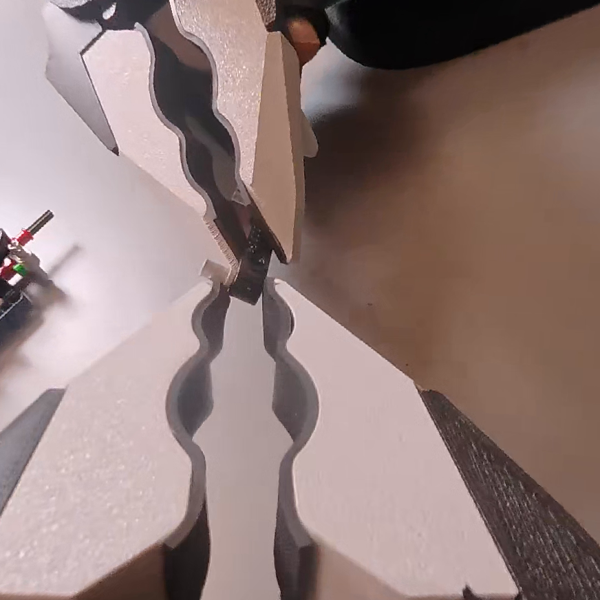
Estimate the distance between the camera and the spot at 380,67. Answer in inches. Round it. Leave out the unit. 13
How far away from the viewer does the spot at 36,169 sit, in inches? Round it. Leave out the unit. 13
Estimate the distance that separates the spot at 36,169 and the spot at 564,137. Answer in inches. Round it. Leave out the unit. 11
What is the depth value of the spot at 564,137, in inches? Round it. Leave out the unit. 10
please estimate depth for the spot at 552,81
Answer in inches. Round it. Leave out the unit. 11
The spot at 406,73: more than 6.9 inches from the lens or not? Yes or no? yes
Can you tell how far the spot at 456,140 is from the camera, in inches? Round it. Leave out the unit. 11
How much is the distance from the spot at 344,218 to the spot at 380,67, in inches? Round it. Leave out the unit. 4
